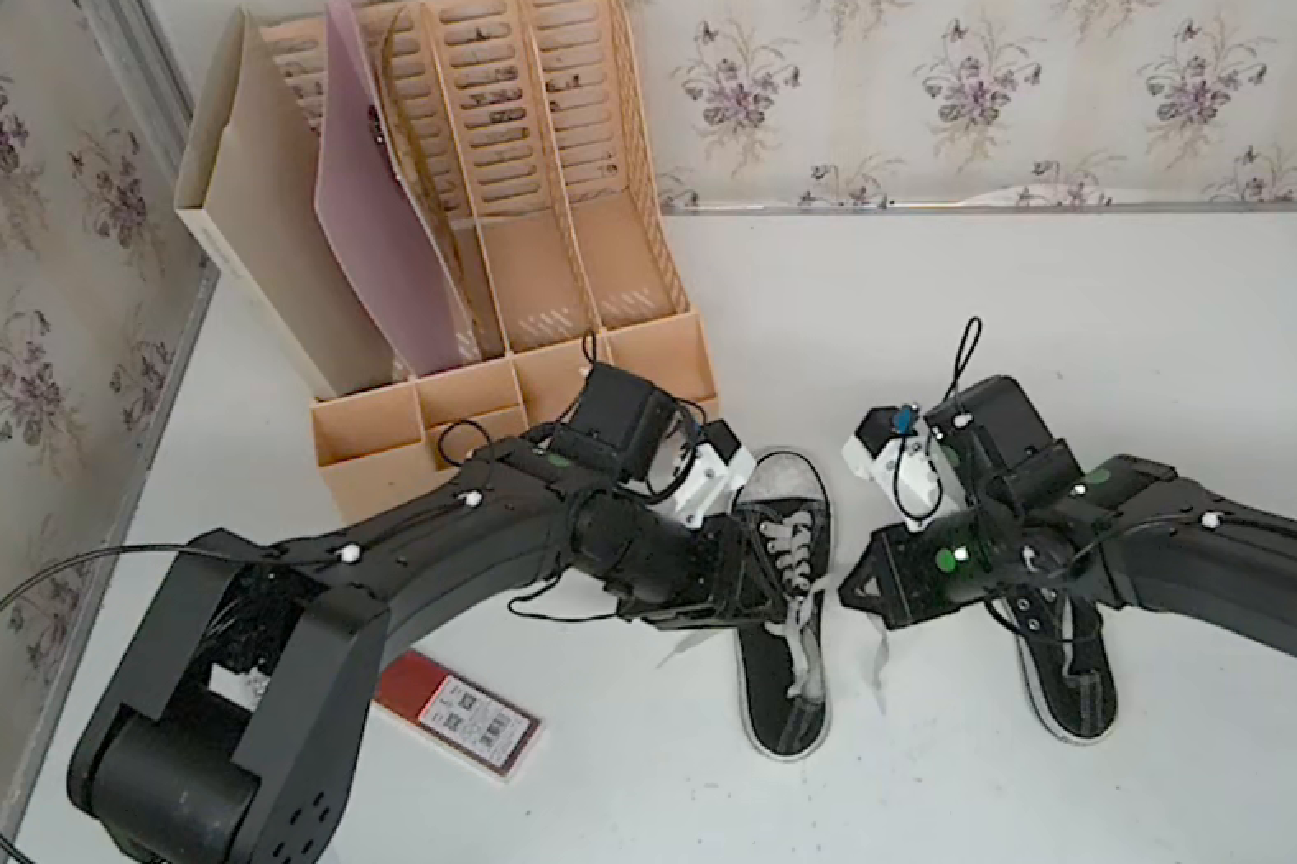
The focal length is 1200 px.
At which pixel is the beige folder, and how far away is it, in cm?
(247, 186), 87.7 cm
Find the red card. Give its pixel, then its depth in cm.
(432, 696), 88.9 cm
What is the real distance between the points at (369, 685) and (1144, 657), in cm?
62.4
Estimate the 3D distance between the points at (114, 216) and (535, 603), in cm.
60.3
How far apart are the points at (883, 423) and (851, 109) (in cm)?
44.6
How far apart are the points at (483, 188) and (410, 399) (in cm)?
28.5
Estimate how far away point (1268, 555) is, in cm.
57.1
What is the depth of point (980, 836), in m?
0.84
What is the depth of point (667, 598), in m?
0.80
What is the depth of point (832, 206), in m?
1.27
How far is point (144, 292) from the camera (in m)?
1.13
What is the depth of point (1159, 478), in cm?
66.9
